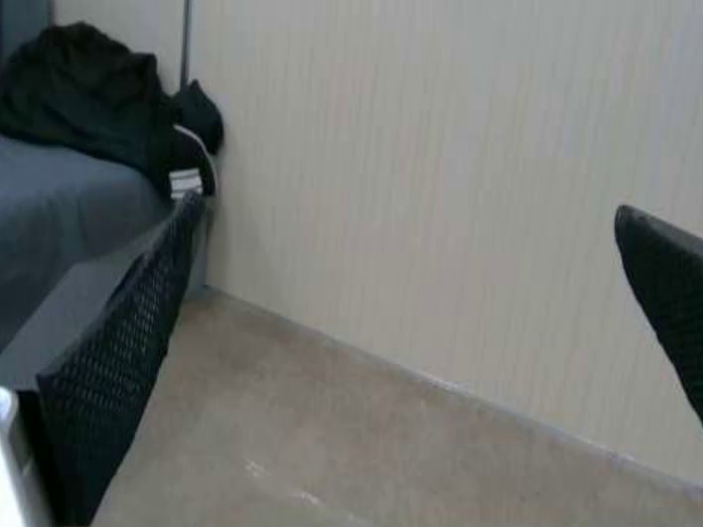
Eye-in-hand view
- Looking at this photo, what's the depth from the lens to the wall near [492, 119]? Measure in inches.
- 38.9in.
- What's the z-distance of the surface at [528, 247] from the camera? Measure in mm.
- 1006mm.
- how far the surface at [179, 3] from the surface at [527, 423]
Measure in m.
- 1.102m.
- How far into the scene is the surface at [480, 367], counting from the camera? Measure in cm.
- 108.6cm.
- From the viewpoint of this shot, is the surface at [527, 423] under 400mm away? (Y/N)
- N.
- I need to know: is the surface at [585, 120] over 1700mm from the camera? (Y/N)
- N.
